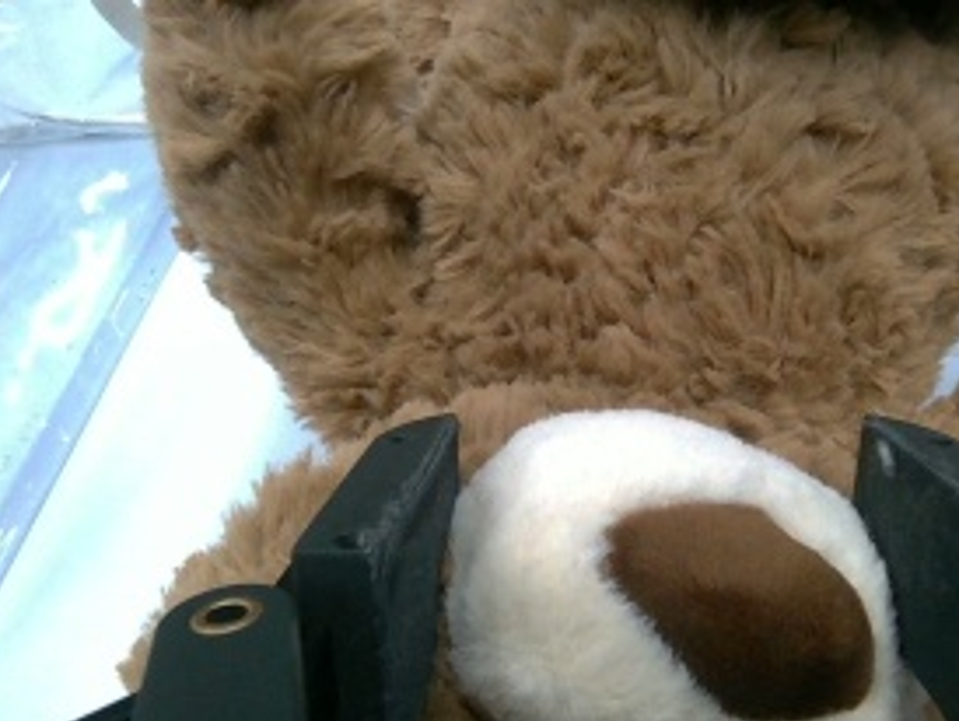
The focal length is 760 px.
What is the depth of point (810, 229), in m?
0.150
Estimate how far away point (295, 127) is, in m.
0.151
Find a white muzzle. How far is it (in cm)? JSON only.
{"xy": [586, 526], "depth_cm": 9.0}
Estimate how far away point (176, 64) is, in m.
0.138
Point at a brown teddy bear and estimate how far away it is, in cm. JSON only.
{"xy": [638, 225], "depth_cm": 15.0}
